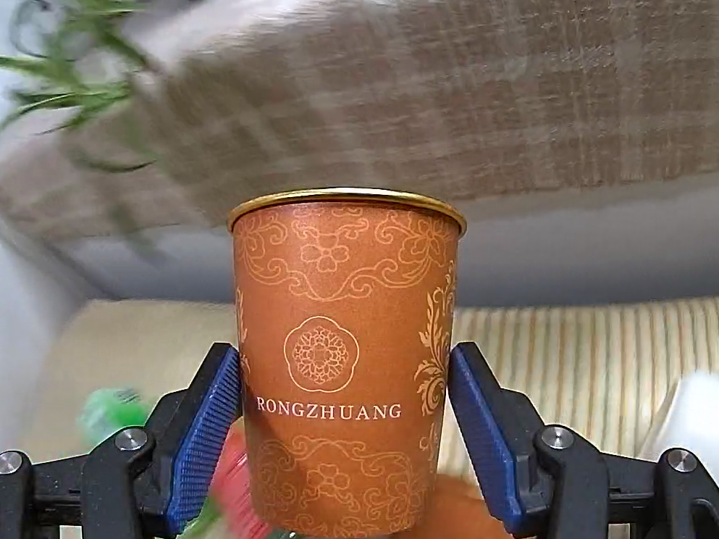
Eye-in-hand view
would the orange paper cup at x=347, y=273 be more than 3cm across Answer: yep
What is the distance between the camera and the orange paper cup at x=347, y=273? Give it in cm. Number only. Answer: 10
